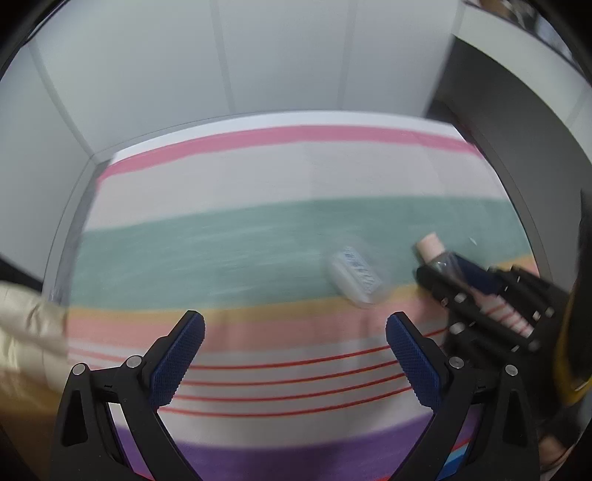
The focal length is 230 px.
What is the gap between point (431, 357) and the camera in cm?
6.9

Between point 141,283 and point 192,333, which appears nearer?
point 192,333

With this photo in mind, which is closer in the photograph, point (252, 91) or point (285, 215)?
point (285, 215)

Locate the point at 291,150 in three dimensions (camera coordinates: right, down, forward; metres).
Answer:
(-0.003, -0.104, 0.217)

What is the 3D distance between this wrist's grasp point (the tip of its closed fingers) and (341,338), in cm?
4.4

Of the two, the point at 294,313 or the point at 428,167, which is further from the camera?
the point at 428,167

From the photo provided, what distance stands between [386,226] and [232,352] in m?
0.156

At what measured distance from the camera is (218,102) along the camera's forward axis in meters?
0.773

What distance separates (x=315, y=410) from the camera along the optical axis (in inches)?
4.94

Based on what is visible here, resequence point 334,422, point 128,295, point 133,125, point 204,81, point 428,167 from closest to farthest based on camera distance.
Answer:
point 334,422, point 128,295, point 428,167, point 204,81, point 133,125

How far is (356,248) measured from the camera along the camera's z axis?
173mm

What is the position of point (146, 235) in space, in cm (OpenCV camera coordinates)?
(-13.4, -1.5, 17.6)

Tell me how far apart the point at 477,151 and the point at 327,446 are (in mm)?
413

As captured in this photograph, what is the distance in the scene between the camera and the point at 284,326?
149 mm

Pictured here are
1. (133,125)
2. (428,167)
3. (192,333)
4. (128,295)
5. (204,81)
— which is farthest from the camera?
(133,125)

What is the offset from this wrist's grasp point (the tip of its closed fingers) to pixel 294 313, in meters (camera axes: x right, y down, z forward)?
(0.001, 0.008, 0.022)

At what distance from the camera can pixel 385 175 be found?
0.206m

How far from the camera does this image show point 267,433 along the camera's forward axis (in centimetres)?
11.8

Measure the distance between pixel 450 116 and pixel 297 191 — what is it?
64.73 inches

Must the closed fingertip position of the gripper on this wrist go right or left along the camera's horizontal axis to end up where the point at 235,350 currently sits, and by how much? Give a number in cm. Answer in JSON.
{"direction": "left", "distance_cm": 4.0}

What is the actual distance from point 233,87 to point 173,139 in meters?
0.720

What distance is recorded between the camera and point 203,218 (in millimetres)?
184

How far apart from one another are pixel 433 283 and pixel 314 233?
10.1 cm

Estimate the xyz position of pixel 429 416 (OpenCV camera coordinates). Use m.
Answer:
(0.104, 0.127, 0.117)

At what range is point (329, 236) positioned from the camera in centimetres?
17.8

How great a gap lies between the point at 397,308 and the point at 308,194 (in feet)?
0.394

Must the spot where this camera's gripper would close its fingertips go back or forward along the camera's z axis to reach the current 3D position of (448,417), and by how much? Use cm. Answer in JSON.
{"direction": "back", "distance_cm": 9.1}
